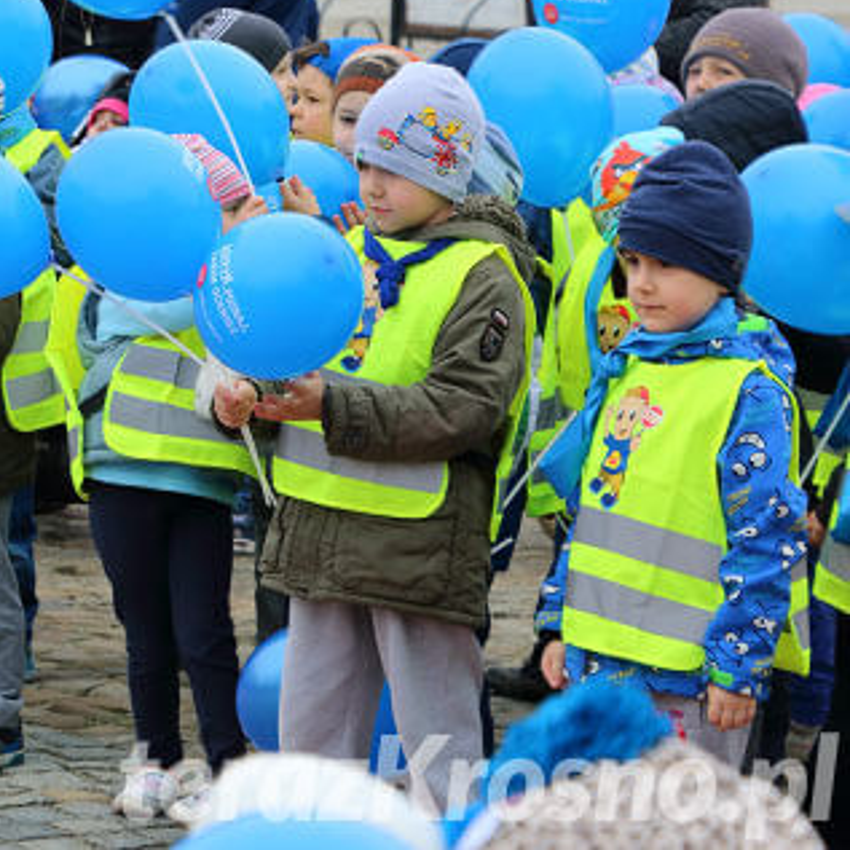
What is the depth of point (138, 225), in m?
9.530
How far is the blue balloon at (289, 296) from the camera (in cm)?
903.2
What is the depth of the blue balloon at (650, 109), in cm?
1254.0
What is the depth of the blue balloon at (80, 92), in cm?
1338.8
